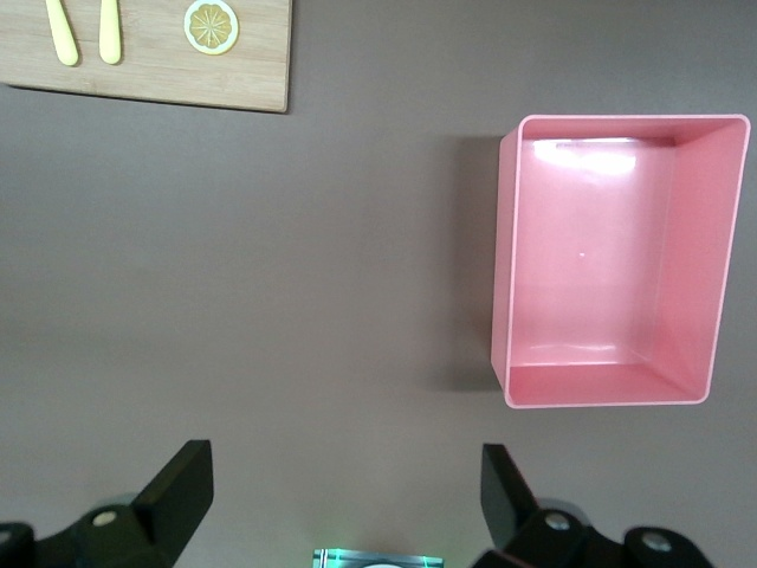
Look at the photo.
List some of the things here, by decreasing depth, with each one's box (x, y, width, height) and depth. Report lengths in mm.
pink plastic bin: [492, 115, 258, 293], 588 mm
wooden cutting board: [0, 0, 292, 112], 525 mm
lemon slice: [185, 0, 54, 56], 517 mm
yellow knife: [46, 0, 33, 66], 514 mm
yellow knife: [99, 0, 23, 65], 510 mm

